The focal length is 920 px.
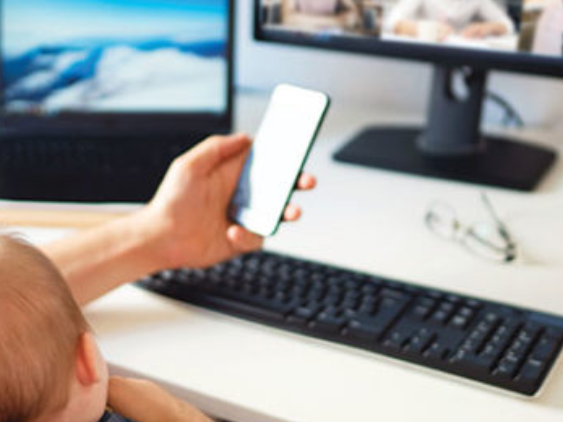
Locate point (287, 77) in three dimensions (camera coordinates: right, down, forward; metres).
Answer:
(0.01, -0.26, 1.81)

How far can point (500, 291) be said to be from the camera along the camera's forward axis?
45.0 inches

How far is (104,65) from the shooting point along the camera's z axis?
59.6 inches

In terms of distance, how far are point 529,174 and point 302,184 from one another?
45 cm

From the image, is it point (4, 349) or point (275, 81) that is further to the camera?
point (275, 81)

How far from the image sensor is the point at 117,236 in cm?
111

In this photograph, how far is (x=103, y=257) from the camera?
1089 mm

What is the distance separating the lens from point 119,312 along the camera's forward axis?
110cm

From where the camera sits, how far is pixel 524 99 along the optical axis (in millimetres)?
1661

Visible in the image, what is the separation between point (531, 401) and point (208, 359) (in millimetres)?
323

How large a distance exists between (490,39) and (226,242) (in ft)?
1.69

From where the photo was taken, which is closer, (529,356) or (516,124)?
(529,356)

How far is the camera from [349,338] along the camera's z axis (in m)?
1.01

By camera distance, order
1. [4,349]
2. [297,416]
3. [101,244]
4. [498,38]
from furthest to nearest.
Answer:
[498,38] → [101,244] → [297,416] → [4,349]

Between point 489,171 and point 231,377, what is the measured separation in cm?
64

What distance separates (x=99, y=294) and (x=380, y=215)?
44 centimetres

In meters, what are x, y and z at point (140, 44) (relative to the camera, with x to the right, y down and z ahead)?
(-0.23, -0.27, 1.51)

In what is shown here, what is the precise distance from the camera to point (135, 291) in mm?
1143

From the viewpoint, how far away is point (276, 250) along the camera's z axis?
4.02ft

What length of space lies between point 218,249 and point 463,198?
42 centimetres

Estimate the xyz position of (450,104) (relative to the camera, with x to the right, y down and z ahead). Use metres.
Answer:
(0.25, -0.16, 1.50)

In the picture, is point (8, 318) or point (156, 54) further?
point (156, 54)

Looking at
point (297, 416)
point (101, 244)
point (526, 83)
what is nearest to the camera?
point (297, 416)
